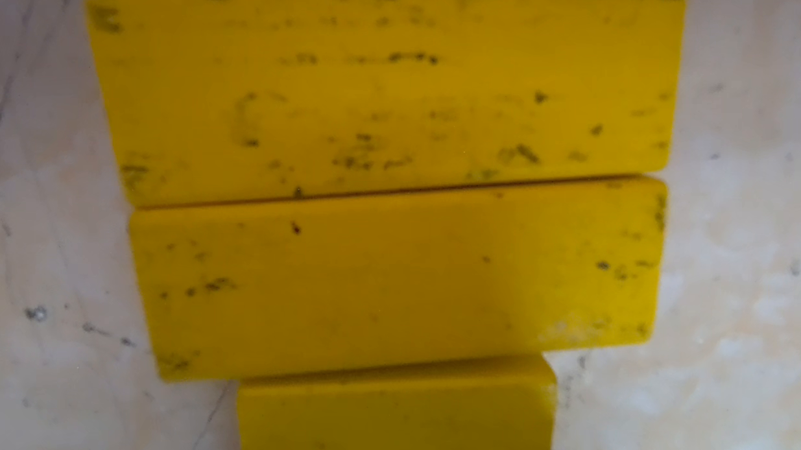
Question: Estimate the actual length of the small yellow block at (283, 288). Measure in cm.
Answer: approximately 8.8 centimeters

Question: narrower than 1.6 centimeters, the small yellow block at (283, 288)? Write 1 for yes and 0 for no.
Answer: 0

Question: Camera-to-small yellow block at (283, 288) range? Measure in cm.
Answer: approximately 7.3 centimeters

